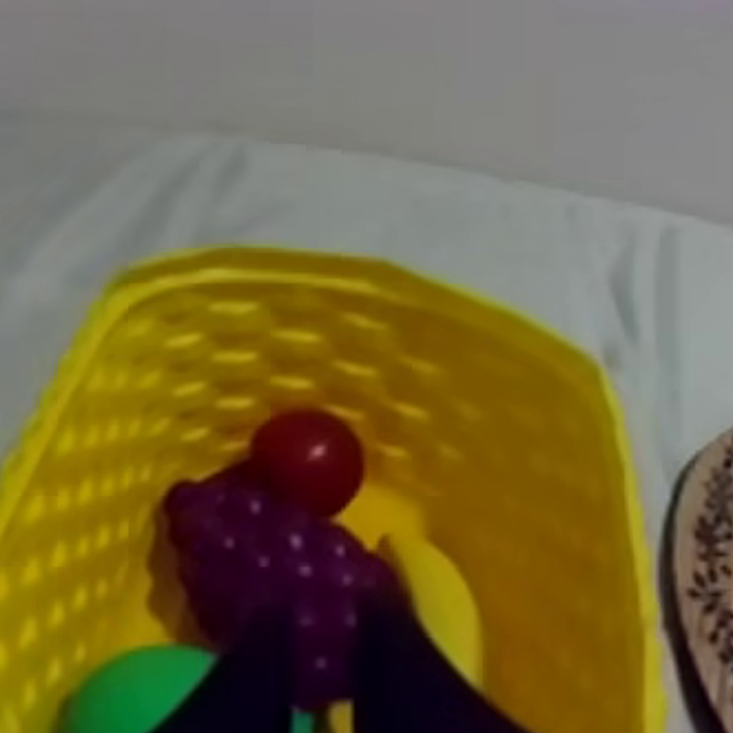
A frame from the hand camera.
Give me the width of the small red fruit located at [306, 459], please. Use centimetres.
4.7 centimetres

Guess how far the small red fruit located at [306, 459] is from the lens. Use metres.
0.339 metres

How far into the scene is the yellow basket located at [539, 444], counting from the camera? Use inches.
12.6 inches

